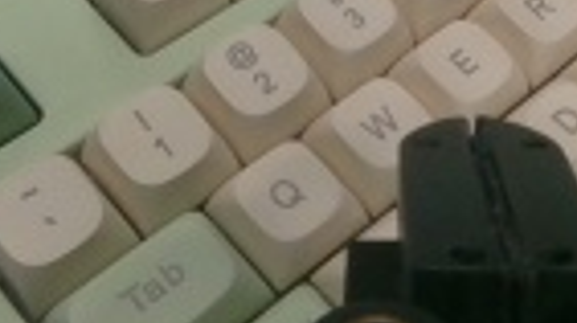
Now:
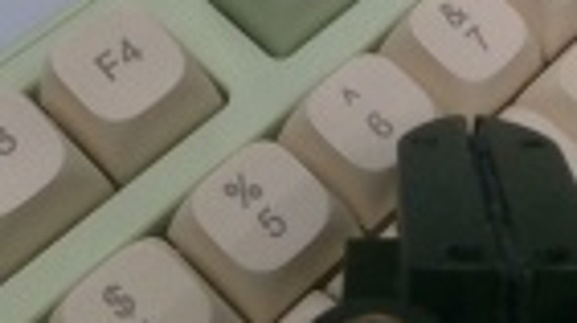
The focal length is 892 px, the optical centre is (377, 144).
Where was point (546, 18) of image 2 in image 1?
out of view
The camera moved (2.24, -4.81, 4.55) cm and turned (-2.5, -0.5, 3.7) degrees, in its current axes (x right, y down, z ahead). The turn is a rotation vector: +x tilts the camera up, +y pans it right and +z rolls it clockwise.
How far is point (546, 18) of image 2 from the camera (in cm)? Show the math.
Match in image 1: out of view, so can't triangulate
Depth by eye ≈ 12.6 cm
